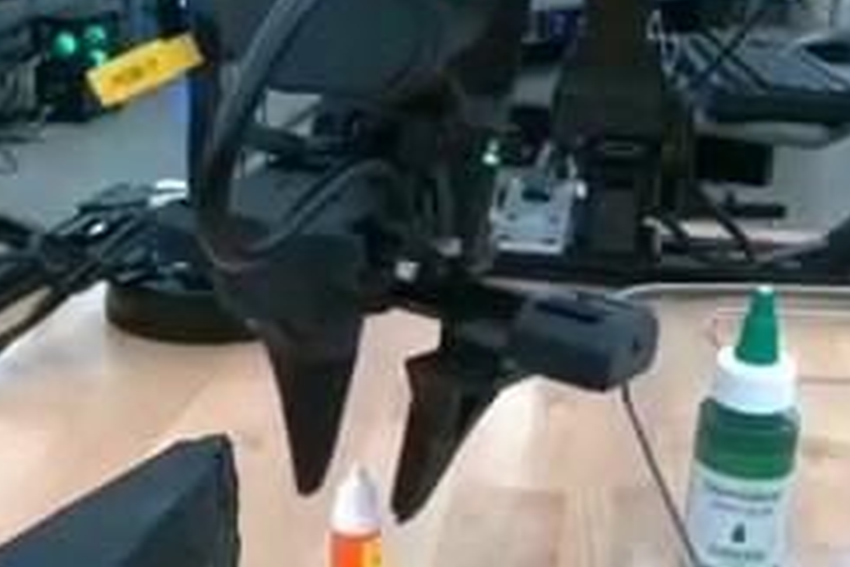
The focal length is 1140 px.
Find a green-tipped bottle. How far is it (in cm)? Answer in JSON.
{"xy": [753, 425], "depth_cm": 38.4}
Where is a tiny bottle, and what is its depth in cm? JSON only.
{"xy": [355, 516], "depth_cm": 42.8}
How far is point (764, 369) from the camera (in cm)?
37.8
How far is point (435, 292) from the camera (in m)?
0.38
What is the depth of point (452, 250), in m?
0.38
